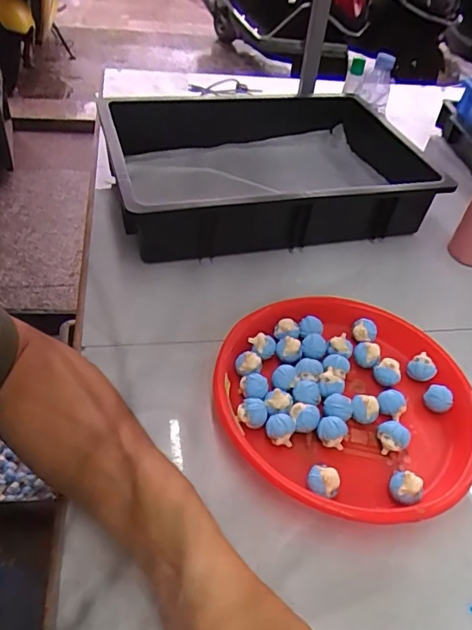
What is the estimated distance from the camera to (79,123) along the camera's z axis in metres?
2.371

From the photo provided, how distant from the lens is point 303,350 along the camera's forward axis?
515 mm

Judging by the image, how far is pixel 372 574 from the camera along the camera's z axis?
38.8 centimetres

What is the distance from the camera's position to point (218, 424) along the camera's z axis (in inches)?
17.73

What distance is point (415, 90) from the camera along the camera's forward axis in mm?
1207

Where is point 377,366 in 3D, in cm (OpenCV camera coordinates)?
(14.8, 5.4, 50.9)

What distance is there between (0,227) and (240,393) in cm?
157.1

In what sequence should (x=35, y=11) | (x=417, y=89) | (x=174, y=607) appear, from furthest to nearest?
(x=35, y=11) > (x=417, y=89) > (x=174, y=607)

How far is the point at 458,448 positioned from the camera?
456 millimetres

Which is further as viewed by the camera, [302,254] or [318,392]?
[302,254]

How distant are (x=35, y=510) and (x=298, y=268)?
0.777 meters

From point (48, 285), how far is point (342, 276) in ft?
3.956

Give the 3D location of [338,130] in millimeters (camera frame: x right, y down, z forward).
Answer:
(177, -318, 839)

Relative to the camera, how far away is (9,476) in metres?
1.127

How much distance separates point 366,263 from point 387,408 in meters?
0.271

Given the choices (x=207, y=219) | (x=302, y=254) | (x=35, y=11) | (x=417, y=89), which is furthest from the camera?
(x=35, y=11)

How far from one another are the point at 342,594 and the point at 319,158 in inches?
28.13

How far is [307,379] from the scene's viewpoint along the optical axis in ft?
1.600

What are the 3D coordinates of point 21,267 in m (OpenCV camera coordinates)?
(-0.708, -0.157, 1.608)

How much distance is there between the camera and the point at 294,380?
19.16 inches

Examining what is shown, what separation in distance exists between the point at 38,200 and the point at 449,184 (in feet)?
5.384

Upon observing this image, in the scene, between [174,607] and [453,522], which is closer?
[174,607]

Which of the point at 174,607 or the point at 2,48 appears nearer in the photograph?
the point at 174,607
